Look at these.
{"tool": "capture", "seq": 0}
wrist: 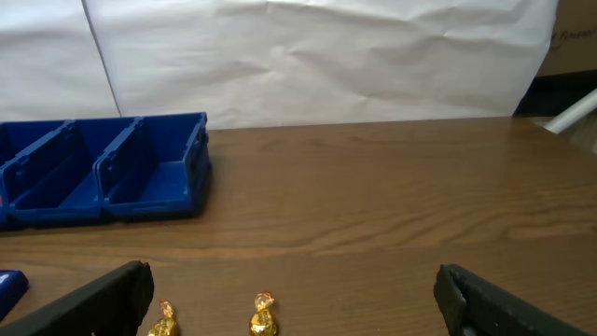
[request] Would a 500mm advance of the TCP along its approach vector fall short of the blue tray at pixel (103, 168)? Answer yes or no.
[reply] no
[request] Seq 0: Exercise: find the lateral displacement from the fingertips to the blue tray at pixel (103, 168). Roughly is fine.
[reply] 222mm to the left
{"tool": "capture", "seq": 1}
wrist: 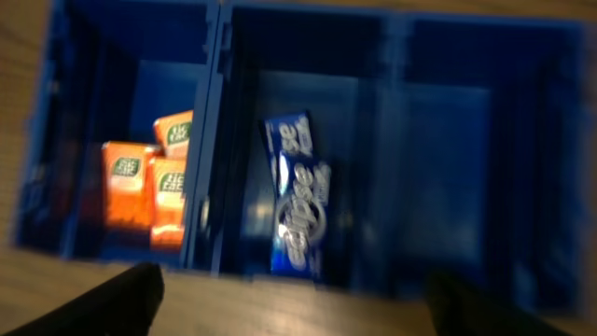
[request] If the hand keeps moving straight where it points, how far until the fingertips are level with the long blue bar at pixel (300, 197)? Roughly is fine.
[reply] 88mm
